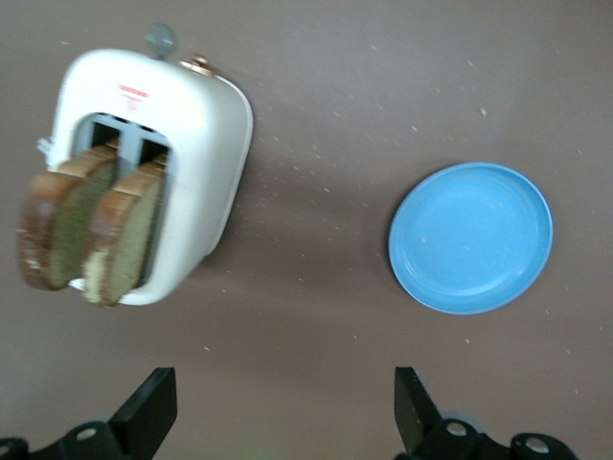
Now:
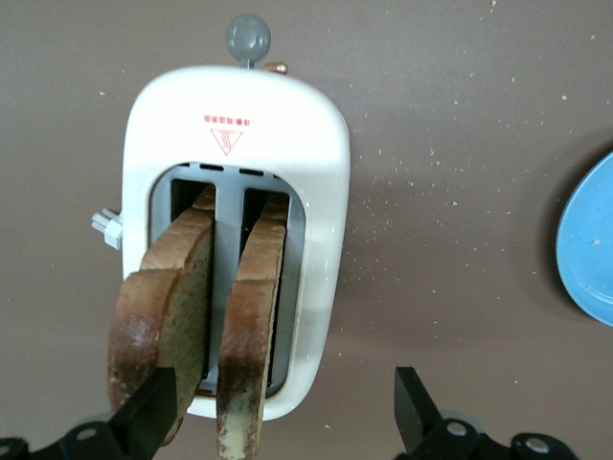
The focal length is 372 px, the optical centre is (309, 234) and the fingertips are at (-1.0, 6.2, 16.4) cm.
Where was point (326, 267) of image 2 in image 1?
[189, 203]
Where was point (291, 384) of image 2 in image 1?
[155, 280]
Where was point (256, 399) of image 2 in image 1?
[109, 259]
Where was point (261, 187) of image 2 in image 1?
[153, 140]
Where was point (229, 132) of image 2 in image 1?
[134, 99]
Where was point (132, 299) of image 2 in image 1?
[40, 185]
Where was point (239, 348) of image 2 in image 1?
[100, 225]
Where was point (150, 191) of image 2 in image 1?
[77, 127]
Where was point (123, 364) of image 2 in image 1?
[27, 223]
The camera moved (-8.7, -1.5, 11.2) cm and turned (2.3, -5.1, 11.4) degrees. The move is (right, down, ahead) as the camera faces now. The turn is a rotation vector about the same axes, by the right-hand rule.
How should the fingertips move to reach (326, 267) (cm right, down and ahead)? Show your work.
Same point in image 1: (189, 203)
Lens distortion: small
Corrected for the turn = (189, 203) rotated by (-2.3, 5.1, -11.4) degrees = (222, 239)
Disparity in x = 222 − 326 = -104 px
Pixels from centre = 222 − 309 = -87 px
Depth = (focal length × move right − pixels from centre × move ahead) / disparity = (372 × (-8.7) − (-87) × 11.2) / (-104) = (-3236.4 − (-974.4)) / (-104) = -2262 / (-104) = 21.8 cm
Right of the camera = (x − centre x) × depth / focal length = (326 − 309) × 21.8 / 372 = 1.0 cm
Down from the camera = (y − centre y) × depth / focal length = (267 − 234) × 21.8 / 372 = 1.9 cm
From the fingertips = (right, down, depth) − fingertips = (1.0, 1.9, 21.8) − (-1.0, 6.2, 16.4) = (2.0, -4.3, 5.4) cm
Between the fingers? no
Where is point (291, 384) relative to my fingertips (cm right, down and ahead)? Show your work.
Same point in image 1: (155, 280)
Lens distortion: small
Corrected for the turn = (155, 280) rotated by (-2.3, 5.1, -11.4) degrees = (204, 319)
Disparity in x = 204 − 291 = -87 px
Pixels from centre = 204 − 309 = -105 px
Depth = (focal length × move right − pixels from centre × move ahead) / disparity = (372 × (-8.7) − (-105) × 11.2) / (-87) = (-3236.4 − (-1176)) / (-87) = -2060.4 / (-87) = 23.7 cm
Right of the camera = (x − centre x) × depth / focal length = (291 − 309) × 23.7 / 372 = -1.1 cm
Down from the camera = (y − centre y) × depth / focal length = (384 − 234) × 23.7 / 372 = 9.6 cm
From the fingertips = (right, down, depth) − fingertips = (-1.1, 9.6, 23.7) − (-1.0, 6.2, 16.4) = (-0.1, 3.4, 7.3) cm
Between the fingers? no
